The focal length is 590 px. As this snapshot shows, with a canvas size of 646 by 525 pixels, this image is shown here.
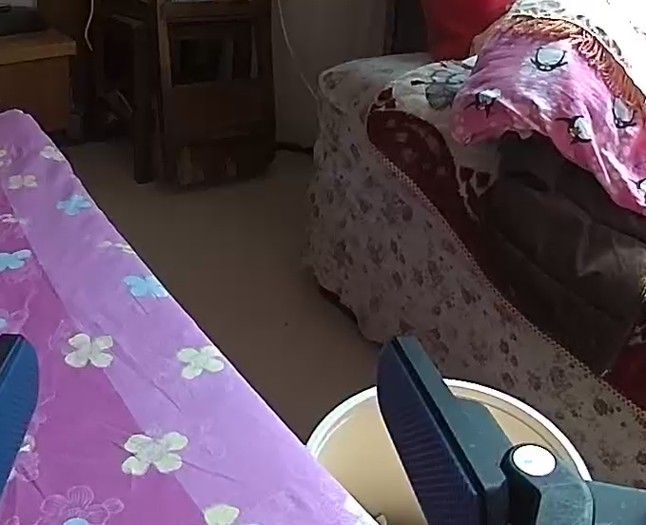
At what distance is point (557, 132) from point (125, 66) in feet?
4.34

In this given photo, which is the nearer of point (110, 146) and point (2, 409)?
point (2, 409)

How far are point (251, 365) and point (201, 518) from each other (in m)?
0.75

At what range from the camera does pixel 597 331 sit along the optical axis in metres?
0.66

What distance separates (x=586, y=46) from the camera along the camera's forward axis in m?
0.72

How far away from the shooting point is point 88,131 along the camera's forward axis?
1.77 metres

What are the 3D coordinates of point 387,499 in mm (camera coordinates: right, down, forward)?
(81, 266, 619)

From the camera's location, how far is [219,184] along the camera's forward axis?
5.366ft

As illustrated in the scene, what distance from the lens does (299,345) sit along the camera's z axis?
3.647 feet

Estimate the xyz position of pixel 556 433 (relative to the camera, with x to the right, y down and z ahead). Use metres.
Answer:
(0.224, 0.162, 0.506)

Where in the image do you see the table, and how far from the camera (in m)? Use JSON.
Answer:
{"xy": [33, 301], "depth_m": 0.432}

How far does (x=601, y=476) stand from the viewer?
74.0cm

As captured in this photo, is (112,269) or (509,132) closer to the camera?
(112,269)

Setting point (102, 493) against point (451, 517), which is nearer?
point (451, 517)

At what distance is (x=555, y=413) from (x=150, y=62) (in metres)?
1.24

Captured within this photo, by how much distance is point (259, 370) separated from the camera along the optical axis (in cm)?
104.3

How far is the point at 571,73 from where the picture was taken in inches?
27.45

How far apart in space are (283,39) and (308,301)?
877mm
